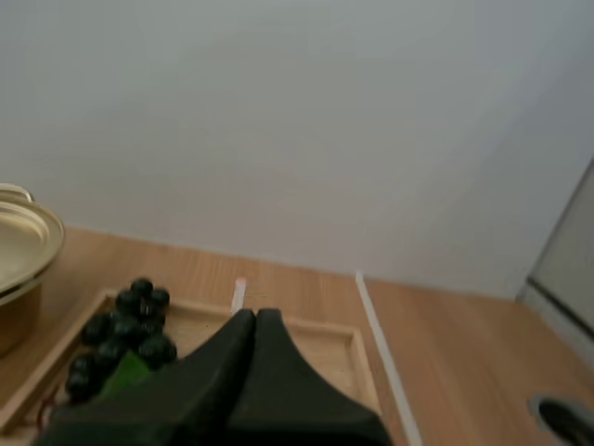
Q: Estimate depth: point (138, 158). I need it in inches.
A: 17.6 inches
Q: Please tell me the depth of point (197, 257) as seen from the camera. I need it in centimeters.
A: 48.2 centimeters
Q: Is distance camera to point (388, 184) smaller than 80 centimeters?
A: Yes
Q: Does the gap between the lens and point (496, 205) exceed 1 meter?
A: No
